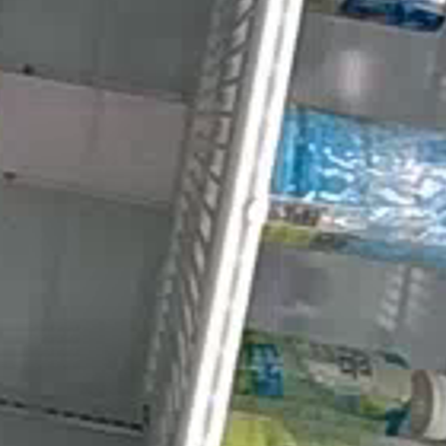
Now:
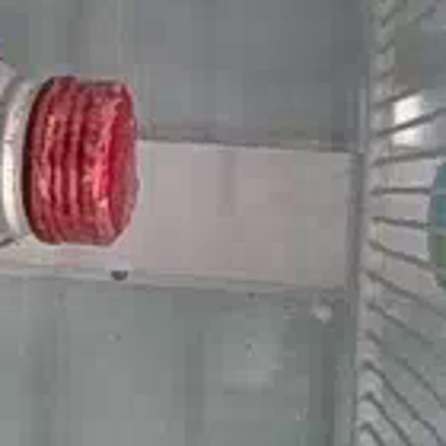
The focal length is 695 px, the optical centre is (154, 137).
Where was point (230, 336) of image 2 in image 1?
[86, 227]
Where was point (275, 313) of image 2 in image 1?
[120, 215]
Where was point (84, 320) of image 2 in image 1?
out of view
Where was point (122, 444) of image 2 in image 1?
[0, 295]
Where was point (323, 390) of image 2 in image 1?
[147, 272]
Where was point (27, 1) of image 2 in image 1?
out of view
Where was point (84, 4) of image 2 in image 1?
out of view
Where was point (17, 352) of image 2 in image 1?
out of view
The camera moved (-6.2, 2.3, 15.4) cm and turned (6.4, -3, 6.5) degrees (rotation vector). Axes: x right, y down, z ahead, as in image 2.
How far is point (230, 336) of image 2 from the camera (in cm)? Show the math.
In image 1: (86, 227)
Lens distortion: small
Corrected for the turn = (86, 227) rotated by (-6.4, 3, -6.5) degrees = (137, 312)
Shift in x = 137 − 230 = -93 px
Pixels from centre = 137 − 154 = -17 px
Depth = (focal length × move right − pixels from centre × move ahead) / shift = (695 × (-6.2) − (-17) × 15.4) / (-93) = (-4309 − (-261.8)) / (-93) = -4047.2 / (-93) = 43.5 cm
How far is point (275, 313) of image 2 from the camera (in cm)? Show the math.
In image 1: (120, 215)
Lens distortion: small
Corrected for the turn = (120, 215) rotated by (-6.4, 3, -6.5) degrees = (170, 296)
Shift in x = 170 − 275 = -105 px
Pixels from centre = 170 − 154 = 16 px
Depth = (focal length × move right − pixels from centre × move ahead) / shift = (695 × (-6.2) − 16 × 15.4) / (-105) = (-4309 − 246.4) / (-105) = -4555.4 / (-105) = 43.4 cm
